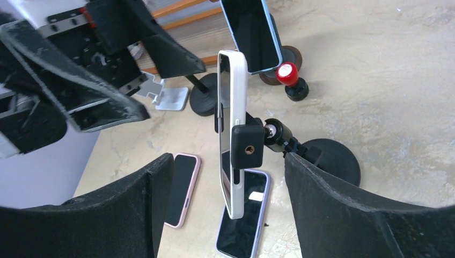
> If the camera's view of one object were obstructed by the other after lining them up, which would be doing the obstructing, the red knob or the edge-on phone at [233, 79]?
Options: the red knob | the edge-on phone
the edge-on phone
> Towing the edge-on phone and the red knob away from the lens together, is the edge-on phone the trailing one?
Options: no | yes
yes
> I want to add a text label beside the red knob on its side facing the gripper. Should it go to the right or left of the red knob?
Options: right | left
left
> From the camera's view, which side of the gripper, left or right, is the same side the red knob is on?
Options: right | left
right
